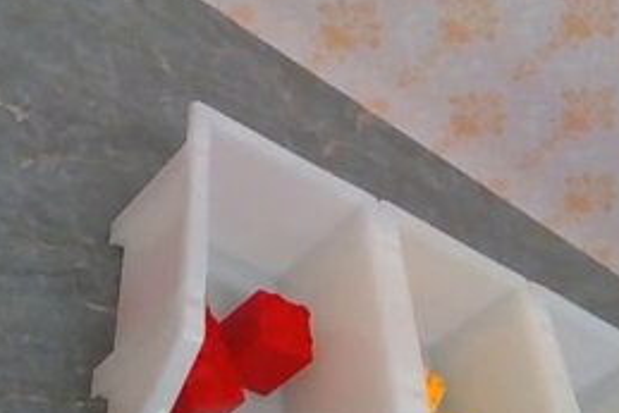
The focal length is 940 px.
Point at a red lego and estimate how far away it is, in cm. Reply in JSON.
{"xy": [266, 333], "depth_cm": 44.9}
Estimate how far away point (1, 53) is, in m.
0.513
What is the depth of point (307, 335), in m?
0.462
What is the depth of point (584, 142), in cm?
81.5
